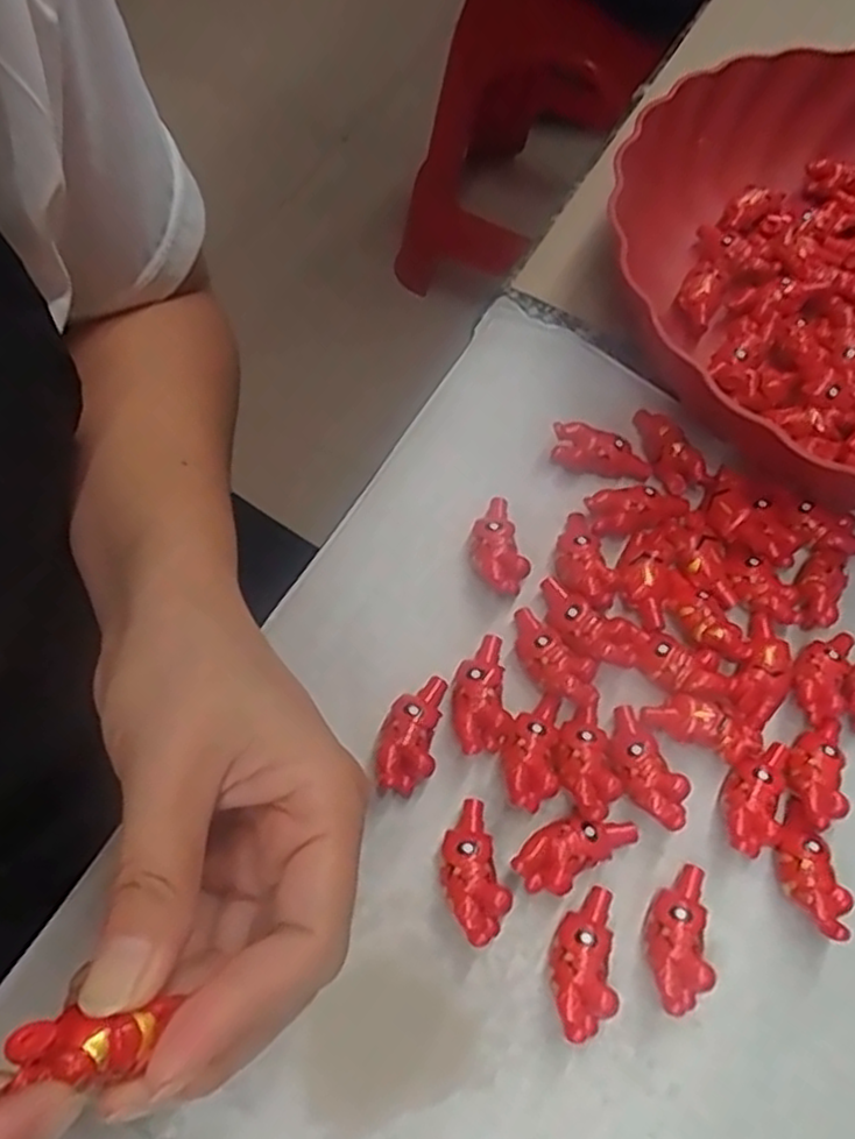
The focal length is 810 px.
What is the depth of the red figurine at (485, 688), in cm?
26.9
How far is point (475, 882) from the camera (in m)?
0.238
